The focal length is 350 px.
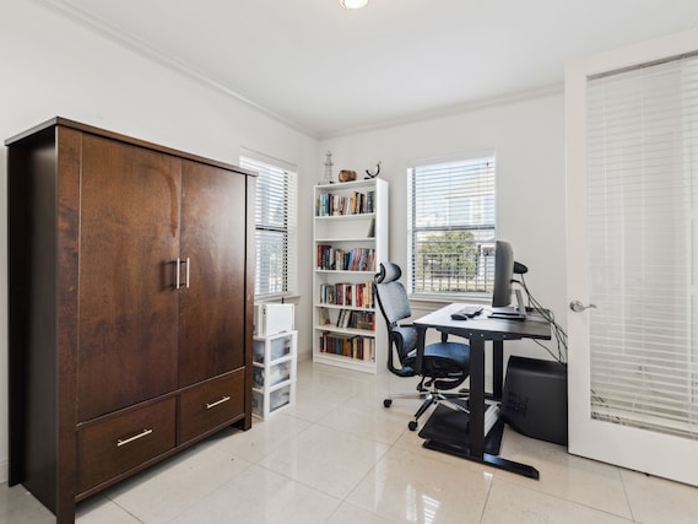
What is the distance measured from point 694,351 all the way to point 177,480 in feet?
9.35

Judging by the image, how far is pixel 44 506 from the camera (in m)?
1.65

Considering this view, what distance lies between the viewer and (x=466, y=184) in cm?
368

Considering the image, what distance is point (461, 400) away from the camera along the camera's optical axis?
9.20 feet

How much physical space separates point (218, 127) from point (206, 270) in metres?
1.63

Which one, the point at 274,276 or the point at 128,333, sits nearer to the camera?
the point at 128,333

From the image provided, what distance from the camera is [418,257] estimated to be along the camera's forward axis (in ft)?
12.9

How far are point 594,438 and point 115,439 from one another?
261 centimetres

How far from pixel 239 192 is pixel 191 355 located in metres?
1.09

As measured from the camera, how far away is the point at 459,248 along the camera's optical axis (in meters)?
3.70

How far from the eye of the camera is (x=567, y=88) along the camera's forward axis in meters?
2.15

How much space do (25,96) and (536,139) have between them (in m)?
3.84

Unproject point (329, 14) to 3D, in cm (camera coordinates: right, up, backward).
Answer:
(-13, 156, -221)

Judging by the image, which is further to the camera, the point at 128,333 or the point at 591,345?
the point at 591,345

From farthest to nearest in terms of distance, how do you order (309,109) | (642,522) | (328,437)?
1. (309,109)
2. (328,437)
3. (642,522)

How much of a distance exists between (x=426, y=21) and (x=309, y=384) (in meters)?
3.04

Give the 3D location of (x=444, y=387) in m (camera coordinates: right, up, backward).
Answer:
(0.67, -0.88, -2.52)

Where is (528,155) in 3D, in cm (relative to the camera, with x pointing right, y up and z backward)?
(167, 100, -335)

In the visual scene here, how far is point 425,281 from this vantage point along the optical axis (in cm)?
388

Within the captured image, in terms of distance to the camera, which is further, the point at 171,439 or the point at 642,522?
the point at 171,439

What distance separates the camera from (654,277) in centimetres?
201

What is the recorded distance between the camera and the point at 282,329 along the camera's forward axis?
9.04 ft

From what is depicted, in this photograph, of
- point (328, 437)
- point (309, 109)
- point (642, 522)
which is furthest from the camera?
point (309, 109)
